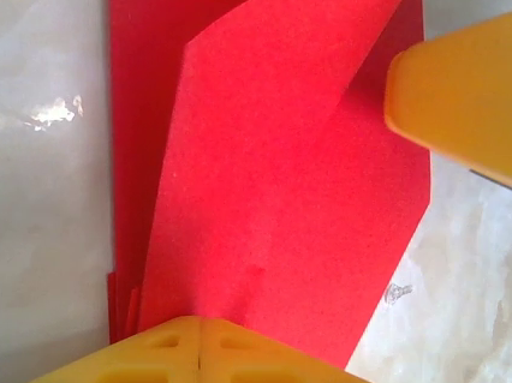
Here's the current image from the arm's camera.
Along the approach axis only, how far from the fingertips to the red paper at (277,142)? -> 2.9 cm
How much left-right adjustment before the fingers are lined up with the red paper at (277,142)? -> 1.7 cm to the right
From the camera's perspective on the wrist, up or down to point at the red paper at (277,142)? -> up
